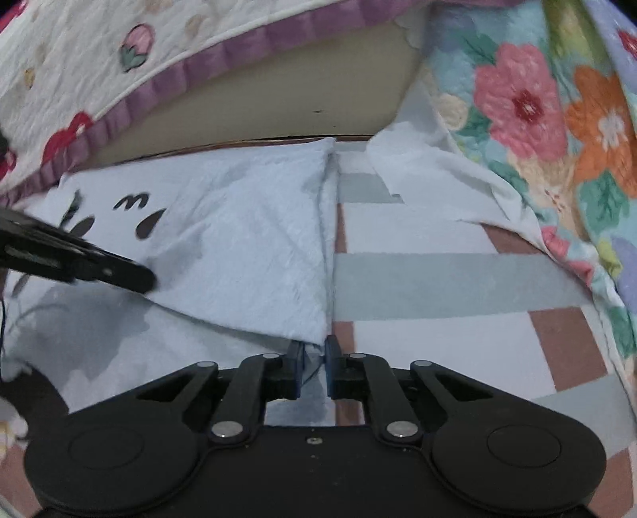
Question: Is the gap between the camera and point <421, 74> smaller than 13 centimetres?
Answer: no

Question: How far apart, point to point, are the floral quilt at pixel <537, 120> and the beige wall at pixel <279, 91>?
Answer: 35.5 centimetres

Question: need distance the white cloth at pixel <438, 171> to point <346, 204>
Answer: 13.4 centimetres

Question: What is the distance between the camera and point <442, 59>?
Answer: 27.8 centimetres

Question: Checking: how far is point <284, 362> from my camera right now?
Answer: 10.2 centimetres

Question: Quick one: depth of the white cloth at pixel <438, 171>?
Answer: 32.0 centimetres

Question: Camera distance of the beige wall at pixel <279, 91>?
Answer: 35.7 centimetres

Question: Point <405, 117> — depth?
Answer: 36.5 centimetres

